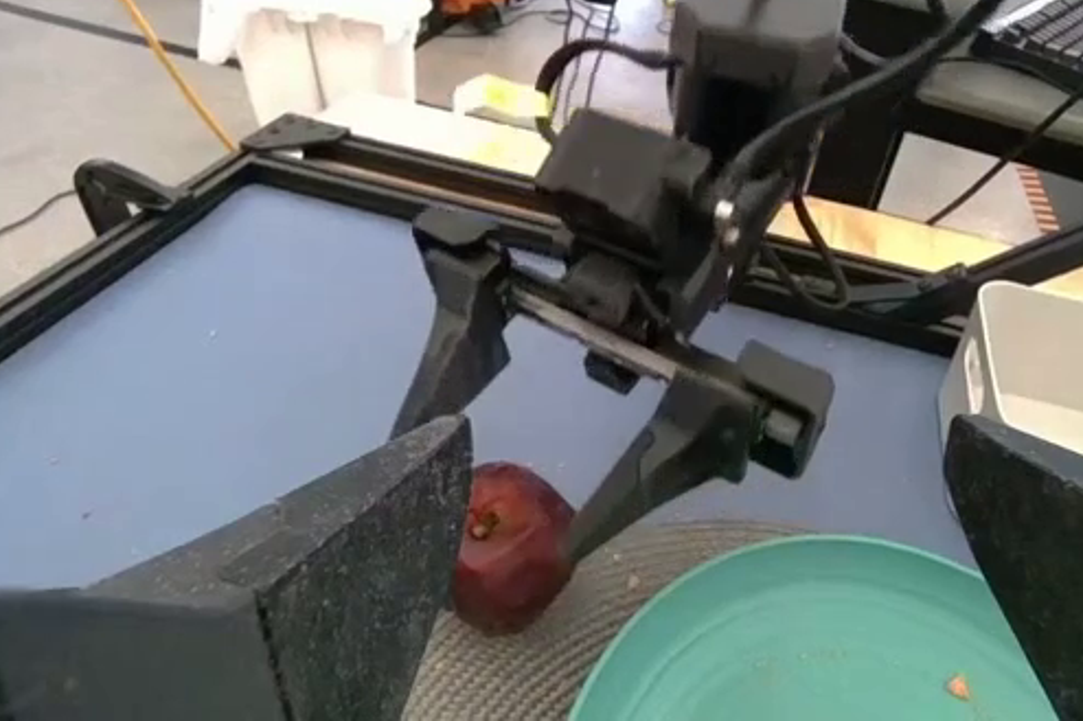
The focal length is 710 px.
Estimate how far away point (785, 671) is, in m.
0.303
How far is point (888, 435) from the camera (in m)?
0.429
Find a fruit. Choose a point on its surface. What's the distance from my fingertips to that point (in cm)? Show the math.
Where the fingertips would meet: at (712, 458), depth ~ 11.0 cm
Fruit: at (514, 542), depth ~ 27.1 cm
Ahead = object depth - fingertip depth = 27.1 - 11.0 = 16.1 cm
Right of the fingertips ~ -6.0 cm
Down from the fingertips ~ 6.0 cm
Distance = sqrt(ahead**2 + right**2 + down**2) = sqrt(16.1**2 + (-6.0)**2 + 6.0**2) = 18.2 cm
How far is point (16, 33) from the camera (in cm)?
259.2
